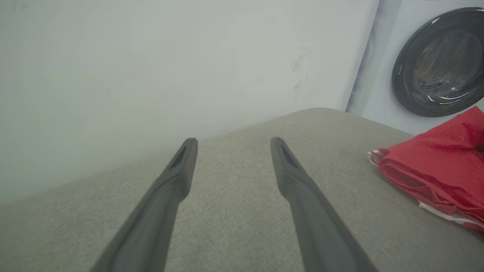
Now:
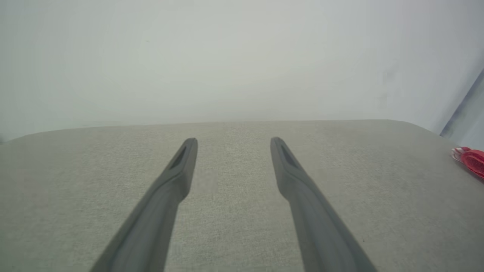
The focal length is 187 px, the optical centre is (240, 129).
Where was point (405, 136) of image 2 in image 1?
[328, 129]
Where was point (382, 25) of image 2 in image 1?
[279, 17]
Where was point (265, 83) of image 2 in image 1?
[167, 98]
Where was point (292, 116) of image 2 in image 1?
[213, 129]
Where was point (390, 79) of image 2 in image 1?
[297, 70]
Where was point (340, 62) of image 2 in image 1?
[247, 60]
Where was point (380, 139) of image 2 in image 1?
[307, 139]
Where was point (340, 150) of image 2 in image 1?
[271, 172]
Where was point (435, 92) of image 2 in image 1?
[335, 75]
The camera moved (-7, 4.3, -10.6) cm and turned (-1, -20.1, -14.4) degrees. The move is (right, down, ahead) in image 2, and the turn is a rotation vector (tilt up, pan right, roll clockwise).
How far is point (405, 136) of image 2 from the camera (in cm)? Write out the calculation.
In image 1: (328, 129)
Lens distortion: too large to triangulate
Estimated depth ≈ 44.4 cm
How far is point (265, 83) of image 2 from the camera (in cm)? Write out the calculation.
In image 1: (167, 98)
Lens distortion: small
With the camera's turn undone = (167, 98) rotated by (1, 20.1, 14.4) degrees = (245, 88)
Disparity in x = 245 − 265 = -20 px
Pixels from centre = 245 − 240 = 5 px
Depth = (focal length × move right − pixels from centre × move ahead) ÷ disparity = (187 × (-7) − 5 × (-10.6)) ÷ (-20) = (-1309 − (-53)) ÷ (-20) = -1256 ÷ (-20) = 62.8 cm
